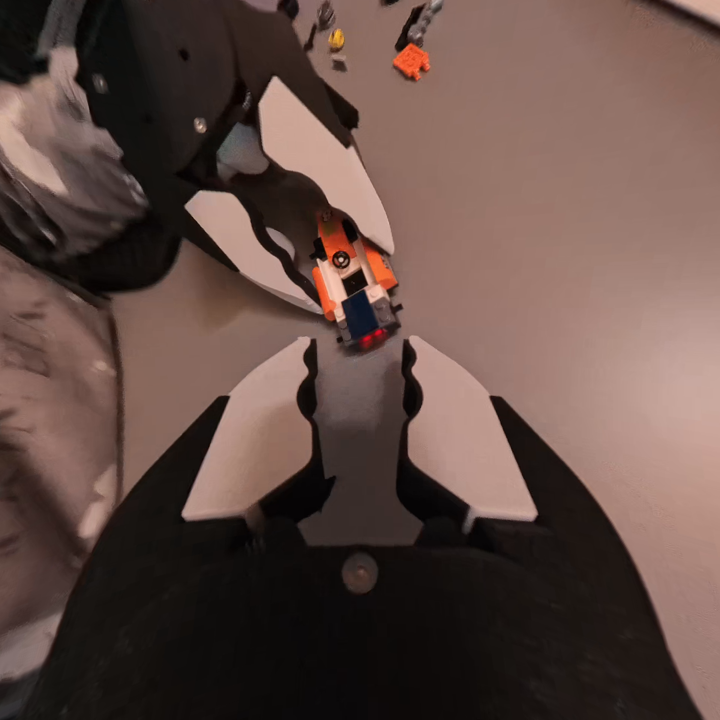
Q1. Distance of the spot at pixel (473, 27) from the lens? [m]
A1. 0.202 m

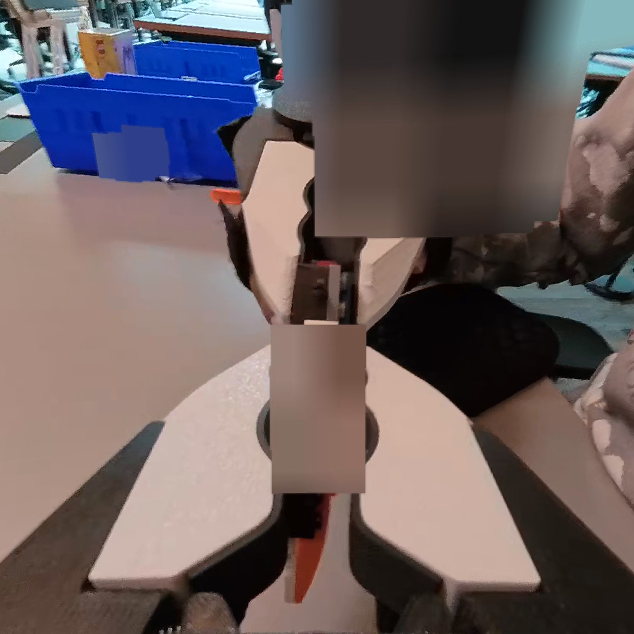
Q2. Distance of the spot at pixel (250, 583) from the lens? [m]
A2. 0.065 m

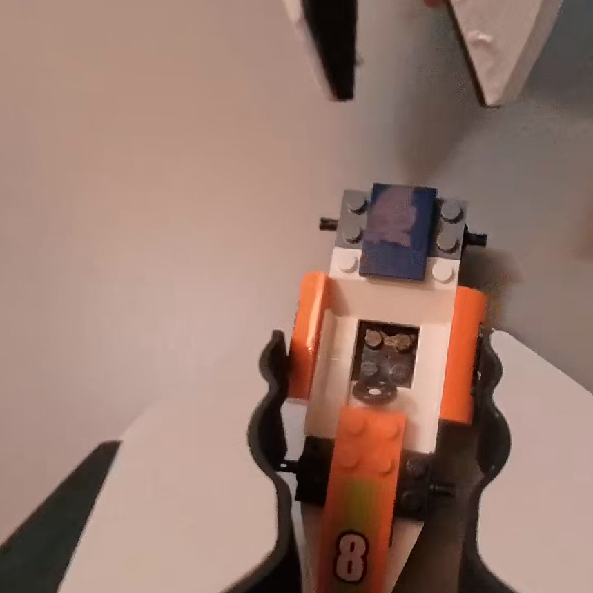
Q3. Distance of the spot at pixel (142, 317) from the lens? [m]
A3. 0.186 m

